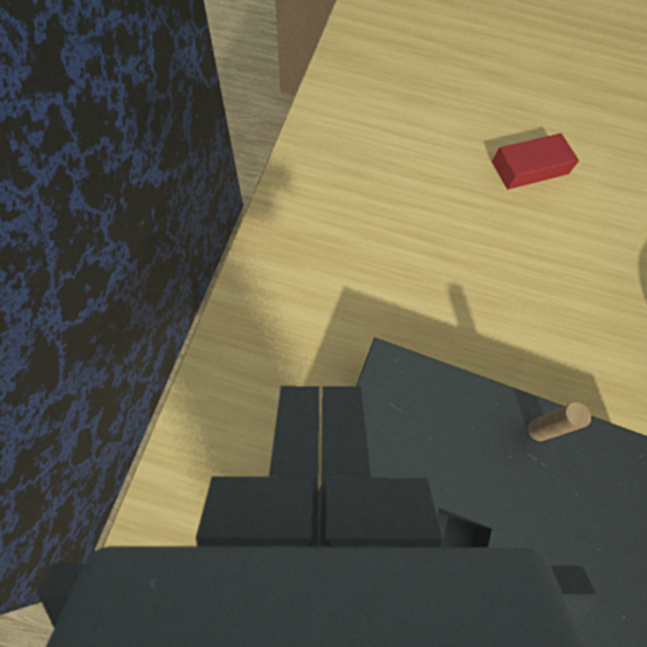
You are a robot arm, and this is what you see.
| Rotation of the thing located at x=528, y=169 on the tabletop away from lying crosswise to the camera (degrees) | 18 |
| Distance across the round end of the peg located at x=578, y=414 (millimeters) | 12 |
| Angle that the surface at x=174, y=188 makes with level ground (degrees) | 90 |
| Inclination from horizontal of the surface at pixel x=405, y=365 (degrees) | 0 |
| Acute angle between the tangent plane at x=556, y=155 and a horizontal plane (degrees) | 0 |
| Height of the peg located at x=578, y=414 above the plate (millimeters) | 41 |
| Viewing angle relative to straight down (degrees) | 22 |
